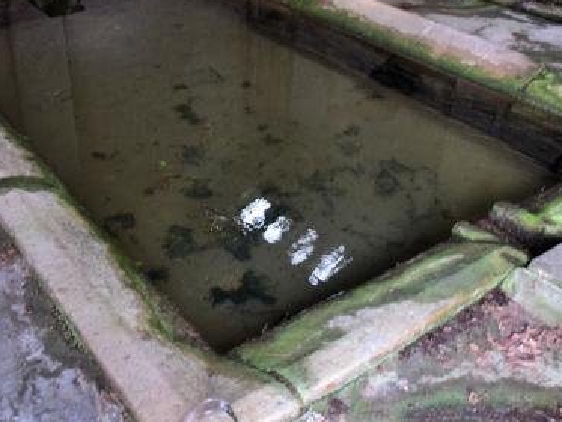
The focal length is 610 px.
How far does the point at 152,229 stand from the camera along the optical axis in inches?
114

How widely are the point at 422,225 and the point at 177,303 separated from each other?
1272 mm

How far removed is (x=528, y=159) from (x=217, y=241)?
1863mm

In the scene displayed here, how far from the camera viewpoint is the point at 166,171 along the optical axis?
10.7 feet

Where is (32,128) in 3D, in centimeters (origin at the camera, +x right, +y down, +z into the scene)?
(-149, -49, 352)

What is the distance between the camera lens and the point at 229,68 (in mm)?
4339

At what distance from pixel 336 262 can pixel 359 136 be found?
44.5 inches

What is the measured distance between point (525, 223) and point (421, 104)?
1.61 m

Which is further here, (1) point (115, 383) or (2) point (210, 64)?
(2) point (210, 64)

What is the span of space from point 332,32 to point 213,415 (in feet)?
12.4

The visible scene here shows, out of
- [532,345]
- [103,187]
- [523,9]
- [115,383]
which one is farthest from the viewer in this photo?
[523,9]

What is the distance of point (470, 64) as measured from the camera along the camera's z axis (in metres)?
4.11

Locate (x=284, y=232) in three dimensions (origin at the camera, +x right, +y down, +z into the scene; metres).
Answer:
(0.01, 0.10, 2.92)

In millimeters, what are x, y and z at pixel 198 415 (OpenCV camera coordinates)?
(-228, 554, 1684)

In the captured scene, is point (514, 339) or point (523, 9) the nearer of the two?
point (514, 339)

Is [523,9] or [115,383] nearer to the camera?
[115,383]

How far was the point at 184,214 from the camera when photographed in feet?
9.82

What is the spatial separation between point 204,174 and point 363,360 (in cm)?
164

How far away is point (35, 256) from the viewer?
2.16m

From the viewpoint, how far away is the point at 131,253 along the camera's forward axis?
275cm

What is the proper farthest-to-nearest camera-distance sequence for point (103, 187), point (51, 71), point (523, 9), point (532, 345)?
1. point (523, 9)
2. point (51, 71)
3. point (103, 187)
4. point (532, 345)

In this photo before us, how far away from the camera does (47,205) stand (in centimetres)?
242

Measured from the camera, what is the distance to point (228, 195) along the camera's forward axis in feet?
10.3
